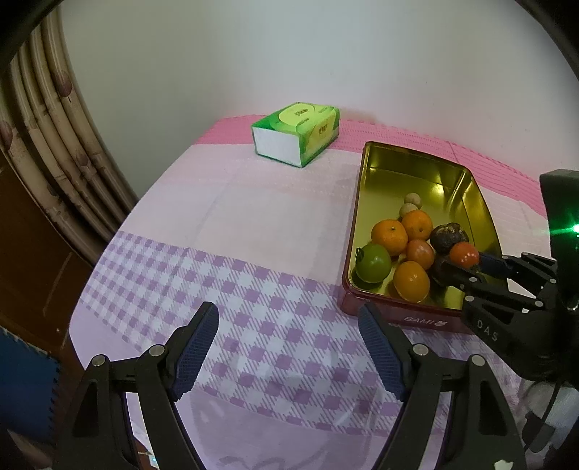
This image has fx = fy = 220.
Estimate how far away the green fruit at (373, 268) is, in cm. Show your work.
Physical size: about 3.7 cm
Endpoints: (373, 243), (373, 283)
Size in the image = 283 - 243 = 40 px
Distance from the camera = focal length * physical size / size in the image = 220 * 3.7 / 40 = 20.4 cm
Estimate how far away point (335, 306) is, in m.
0.203
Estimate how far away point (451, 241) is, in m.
0.188
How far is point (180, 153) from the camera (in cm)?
65.6
